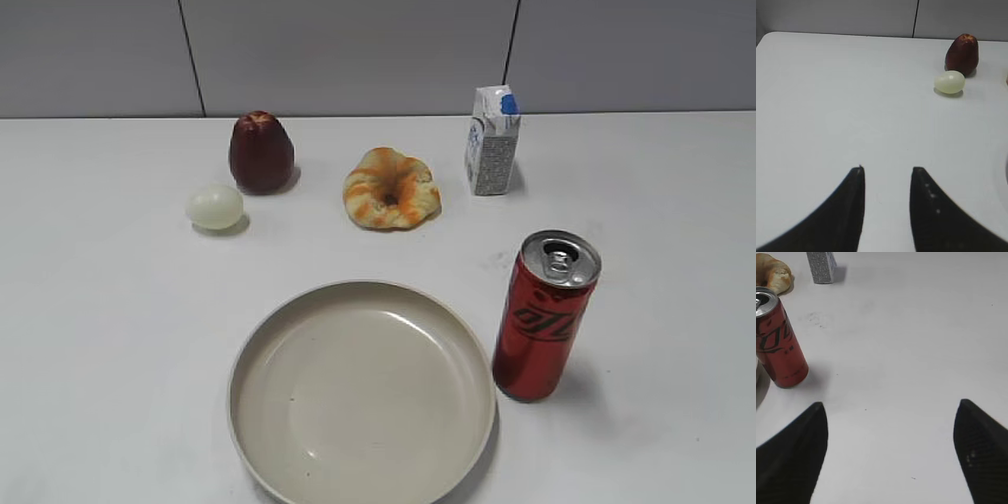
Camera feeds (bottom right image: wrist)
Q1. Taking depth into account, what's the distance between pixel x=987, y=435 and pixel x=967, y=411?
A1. 2 centimetres

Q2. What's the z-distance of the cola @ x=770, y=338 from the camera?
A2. 31 centimetres

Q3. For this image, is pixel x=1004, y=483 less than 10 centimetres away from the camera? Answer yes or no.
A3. Yes

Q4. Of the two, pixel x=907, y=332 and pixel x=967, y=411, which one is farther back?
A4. Pixel x=907, y=332

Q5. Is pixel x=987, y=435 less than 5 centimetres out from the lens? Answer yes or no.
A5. No

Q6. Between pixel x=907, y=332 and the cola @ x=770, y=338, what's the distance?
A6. 23 centimetres

